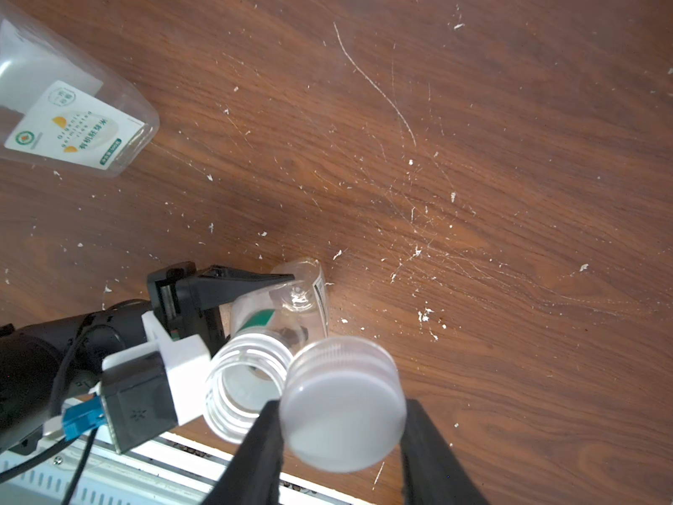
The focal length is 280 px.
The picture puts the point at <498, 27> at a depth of 31.1 centimetres.
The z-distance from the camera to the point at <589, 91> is 31.7 centimetres.
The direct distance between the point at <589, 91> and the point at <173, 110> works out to 44.9 centimetres.
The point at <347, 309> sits 32.2 centimetres from the camera.
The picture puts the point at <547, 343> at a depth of 33.6 centimetres.
